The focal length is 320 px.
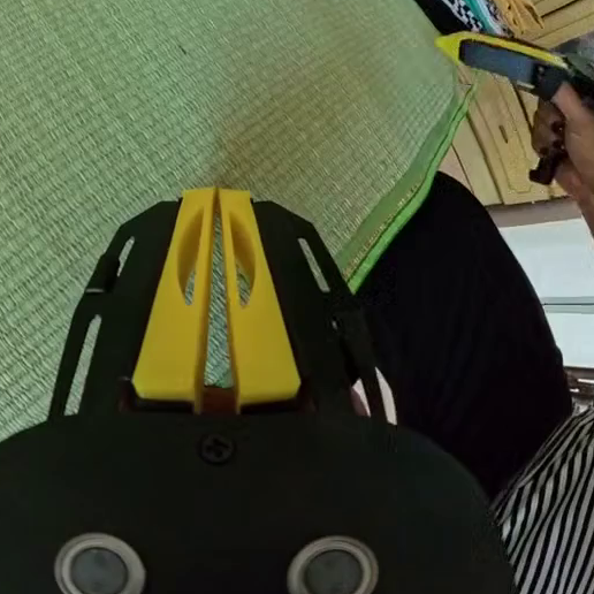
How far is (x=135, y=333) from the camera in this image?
7.0 centimetres

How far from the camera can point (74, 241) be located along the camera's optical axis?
0.135 meters

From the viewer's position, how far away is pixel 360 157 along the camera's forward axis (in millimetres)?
239

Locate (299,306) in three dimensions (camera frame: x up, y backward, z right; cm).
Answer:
(-0.3, -8.5, 0.1)

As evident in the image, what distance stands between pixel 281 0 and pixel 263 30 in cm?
4.5

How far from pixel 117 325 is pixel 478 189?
1869 millimetres

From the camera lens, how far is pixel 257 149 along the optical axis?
0.624 feet

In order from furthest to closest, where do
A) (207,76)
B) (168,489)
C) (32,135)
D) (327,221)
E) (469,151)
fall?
(469,151)
(327,221)
(207,76)
(32,135)
(168,489)

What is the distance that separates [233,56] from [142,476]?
0.231 meters

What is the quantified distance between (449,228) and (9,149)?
34.0 cm

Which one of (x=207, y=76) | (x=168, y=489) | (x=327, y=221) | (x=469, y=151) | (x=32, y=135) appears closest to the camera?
(x=168, y=489)

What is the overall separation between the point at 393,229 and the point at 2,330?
274 mm

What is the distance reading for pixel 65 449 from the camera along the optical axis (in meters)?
0.047

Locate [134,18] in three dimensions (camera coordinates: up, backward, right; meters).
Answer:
(0.173, -0.133, -0.097)

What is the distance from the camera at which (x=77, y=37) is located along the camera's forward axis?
0.116 metres

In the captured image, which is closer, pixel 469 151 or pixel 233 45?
pixel 233 45

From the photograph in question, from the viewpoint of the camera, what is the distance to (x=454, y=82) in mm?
332

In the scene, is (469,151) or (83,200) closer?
(83,200)

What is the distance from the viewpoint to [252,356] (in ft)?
0.244

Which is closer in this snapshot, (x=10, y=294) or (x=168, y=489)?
(x=168, y=489)

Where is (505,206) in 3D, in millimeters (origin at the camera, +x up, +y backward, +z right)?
(391, -1533, 1135)

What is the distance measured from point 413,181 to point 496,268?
12.3 centimetres

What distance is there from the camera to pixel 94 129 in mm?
133
